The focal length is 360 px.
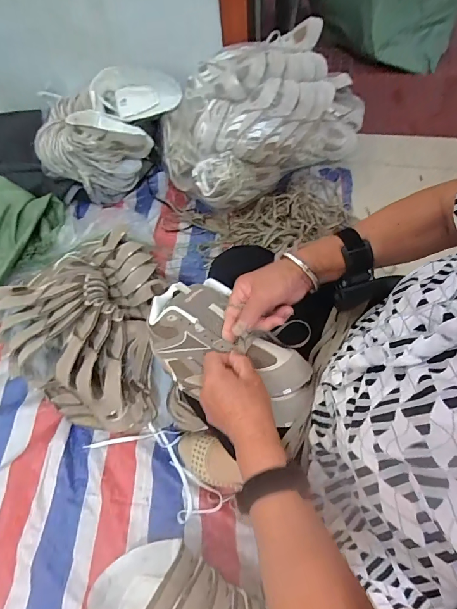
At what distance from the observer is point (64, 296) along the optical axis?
0.741 metres

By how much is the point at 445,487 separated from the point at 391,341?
0.133 m

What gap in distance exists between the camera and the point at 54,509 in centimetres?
76.7

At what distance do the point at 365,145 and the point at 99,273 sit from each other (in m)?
0.935

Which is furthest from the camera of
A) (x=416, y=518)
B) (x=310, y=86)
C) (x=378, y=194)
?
(x=378, y=194)

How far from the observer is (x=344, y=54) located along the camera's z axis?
1.455 metres

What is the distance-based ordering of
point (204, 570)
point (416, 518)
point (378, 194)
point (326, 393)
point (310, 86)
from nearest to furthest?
point (416, 518) → point (326, 393) → point (204, 570) → point (310, 86) → point (378, 194)

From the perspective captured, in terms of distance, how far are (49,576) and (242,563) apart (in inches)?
15.40

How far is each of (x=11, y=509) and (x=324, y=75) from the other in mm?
1288

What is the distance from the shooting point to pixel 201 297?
19.51 inches

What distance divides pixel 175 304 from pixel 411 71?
5.079ft

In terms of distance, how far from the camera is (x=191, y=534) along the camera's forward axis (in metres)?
0.744

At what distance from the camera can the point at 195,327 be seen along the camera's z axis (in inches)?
18.25

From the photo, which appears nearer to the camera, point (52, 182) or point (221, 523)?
point (221, 523)

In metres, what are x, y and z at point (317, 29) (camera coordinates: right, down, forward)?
(0.241, -0.746, 0.969)

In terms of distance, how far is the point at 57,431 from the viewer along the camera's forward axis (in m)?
0.824

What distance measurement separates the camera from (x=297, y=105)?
3.023 feet

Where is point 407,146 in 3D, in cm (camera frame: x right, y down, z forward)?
(60.2, -53.0, 119.8)

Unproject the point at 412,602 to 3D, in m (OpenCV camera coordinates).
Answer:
(0.184, 0.299, 0.358)

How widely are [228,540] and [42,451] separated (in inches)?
17.84

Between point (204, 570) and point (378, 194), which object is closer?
point (204, 570)

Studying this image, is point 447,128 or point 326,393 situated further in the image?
point 447,128

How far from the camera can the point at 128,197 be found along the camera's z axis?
3.857 ft
